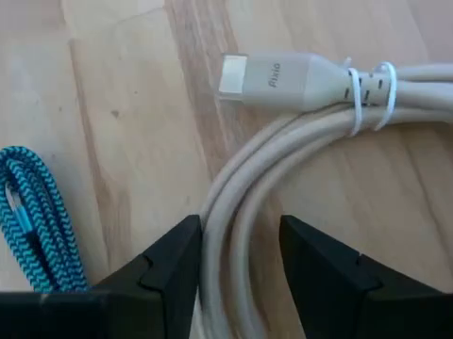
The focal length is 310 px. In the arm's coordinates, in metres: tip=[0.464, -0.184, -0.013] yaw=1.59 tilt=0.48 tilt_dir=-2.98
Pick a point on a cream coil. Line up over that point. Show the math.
Cream coil: pixel (236, 254)
Spot straight below the gripper: (238, 226)
Error right in the image ≈ -0.001 m
Error up in the image ≈ -0.008 m
Image right, in the arm's axes = (cos(yaw), sin(yaw)) = (cos(1.59), sin(1.59)) = (-0.019, 1.000)
Image up, in the arm's axes = (-sin(yaw), cos(yaw)) = (-1.000, -0.019)
Move = error right × image right + error up × image up = -0.001 × (-0.019, 1.000) + (-0.008) × (-1.000, -0.019) = (0.008, -0.001) m
New position = tip + move = (0.464, -0.184) + (0.008, -0.001) = (0.472, -0.185) m
Length of the move = √(0.008² + (-0.001)²) = 0.008 m
Already lined up (within 0.02 m)? 0.008 < 0.02, so yes
